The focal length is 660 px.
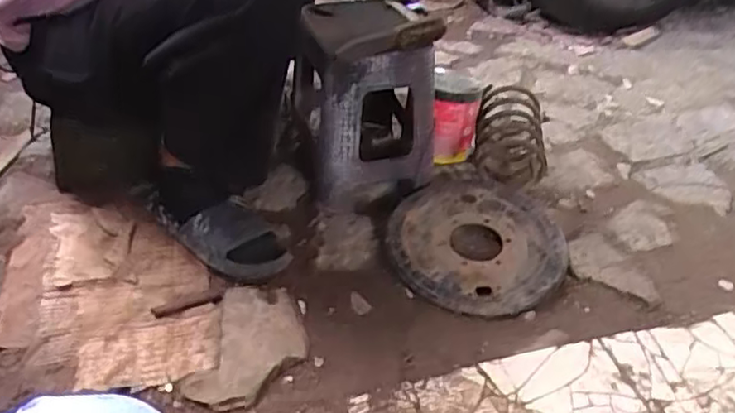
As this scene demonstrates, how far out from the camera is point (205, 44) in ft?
2.471

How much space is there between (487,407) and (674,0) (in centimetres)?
145.8

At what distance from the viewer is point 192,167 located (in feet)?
3.457

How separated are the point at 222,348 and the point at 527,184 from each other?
0.649 m

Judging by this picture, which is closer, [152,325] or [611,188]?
[152,325]

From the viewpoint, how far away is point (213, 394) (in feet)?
2.875

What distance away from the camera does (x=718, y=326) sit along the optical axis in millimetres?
1029

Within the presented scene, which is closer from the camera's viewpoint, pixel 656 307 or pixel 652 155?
pixel 656 307

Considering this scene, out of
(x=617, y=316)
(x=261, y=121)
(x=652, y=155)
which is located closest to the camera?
(x=261, y=121)

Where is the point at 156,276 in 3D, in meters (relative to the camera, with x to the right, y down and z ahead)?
(-0.329, 0.110, 1.034)

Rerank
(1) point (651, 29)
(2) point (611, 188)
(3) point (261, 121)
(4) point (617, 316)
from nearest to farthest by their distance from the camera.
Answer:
(3) point (261, 121), (4) point (617, 316), (2) point (611, 188), (1) point (651, 29)

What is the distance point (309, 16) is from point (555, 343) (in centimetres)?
67.6

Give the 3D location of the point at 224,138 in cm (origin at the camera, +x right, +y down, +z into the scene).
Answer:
(-20.9, -10.0, 96.8)

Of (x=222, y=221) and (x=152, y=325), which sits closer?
(x=152, y=325)

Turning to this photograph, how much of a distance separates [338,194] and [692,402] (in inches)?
25.79

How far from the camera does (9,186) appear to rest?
3.872 feet

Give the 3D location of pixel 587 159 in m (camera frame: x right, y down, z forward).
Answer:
(0.463, -0.099, 1.384)

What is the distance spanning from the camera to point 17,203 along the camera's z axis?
1.123 meters

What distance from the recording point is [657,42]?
1.908m

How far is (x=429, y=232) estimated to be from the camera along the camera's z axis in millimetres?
1147

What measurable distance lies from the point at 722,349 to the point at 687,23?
1360 mm

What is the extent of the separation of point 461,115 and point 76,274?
0.734 meters

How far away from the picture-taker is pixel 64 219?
108.1 cm
